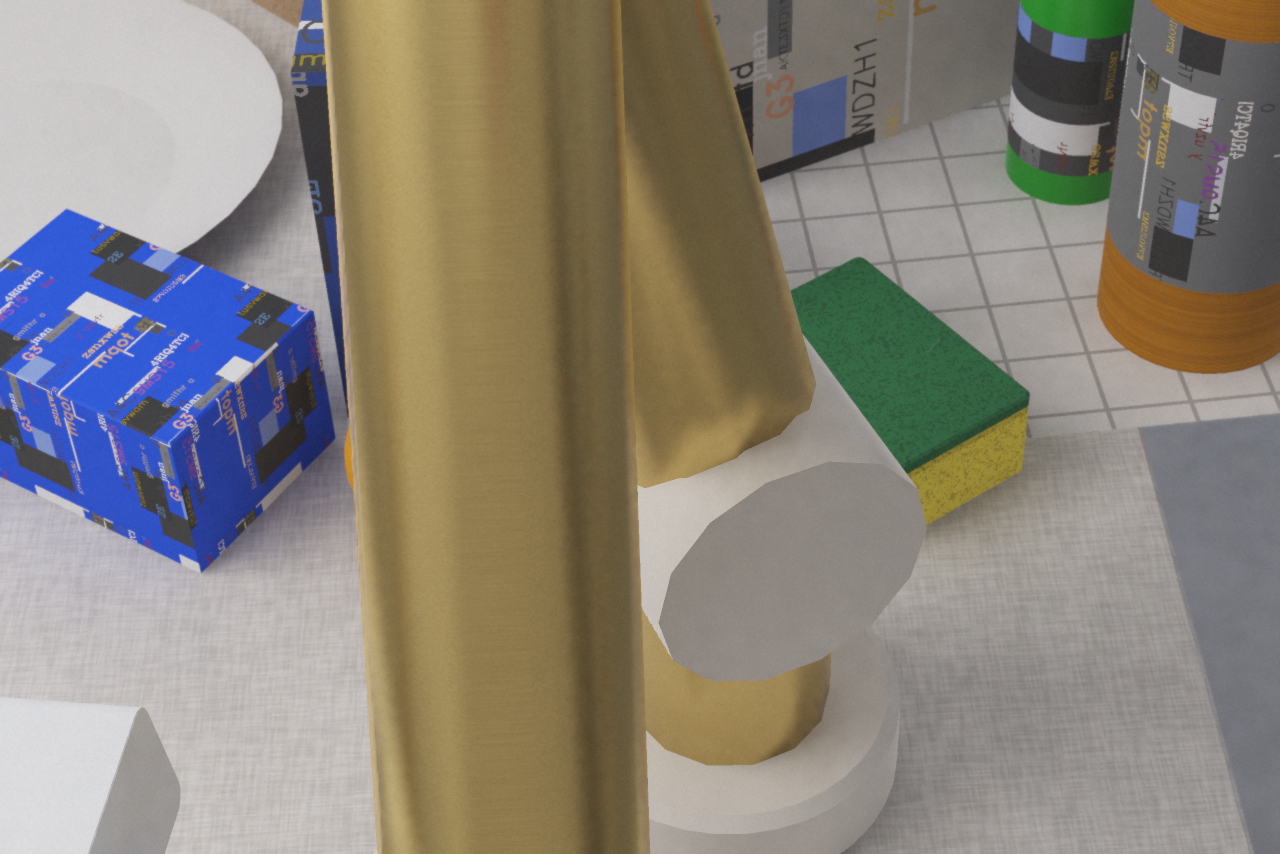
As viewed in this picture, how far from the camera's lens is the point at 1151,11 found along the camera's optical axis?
0.82 metres

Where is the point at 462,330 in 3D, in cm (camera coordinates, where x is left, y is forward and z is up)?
(3.7, 49.9, 2.0)

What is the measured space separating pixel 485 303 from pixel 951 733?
1.129ft

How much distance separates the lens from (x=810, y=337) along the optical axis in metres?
0.87

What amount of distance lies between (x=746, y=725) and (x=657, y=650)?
38mm

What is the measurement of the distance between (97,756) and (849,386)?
33.2 cm

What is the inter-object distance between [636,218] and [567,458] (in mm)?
86

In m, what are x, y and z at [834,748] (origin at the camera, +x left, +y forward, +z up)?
(-0.060, 0.742, -0.099)

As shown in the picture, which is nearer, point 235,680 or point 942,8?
point 235,680

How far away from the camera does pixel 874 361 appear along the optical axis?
0.86 meters

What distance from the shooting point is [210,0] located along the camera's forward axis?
3.632 ft

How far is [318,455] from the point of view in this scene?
891 millimetres

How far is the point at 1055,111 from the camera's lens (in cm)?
95.0

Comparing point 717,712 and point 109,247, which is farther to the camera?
point 109,247

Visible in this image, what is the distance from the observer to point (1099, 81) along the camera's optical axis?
36.88 inches

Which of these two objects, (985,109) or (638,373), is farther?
(985,109)

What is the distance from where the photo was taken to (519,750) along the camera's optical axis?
522 mm
